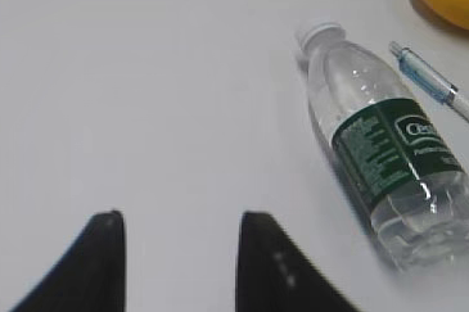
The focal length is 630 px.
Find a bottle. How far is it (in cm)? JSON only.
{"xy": [424, 204], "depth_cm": 34.0}
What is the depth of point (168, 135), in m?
0.433
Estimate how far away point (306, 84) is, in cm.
46.0
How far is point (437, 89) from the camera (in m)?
0.446
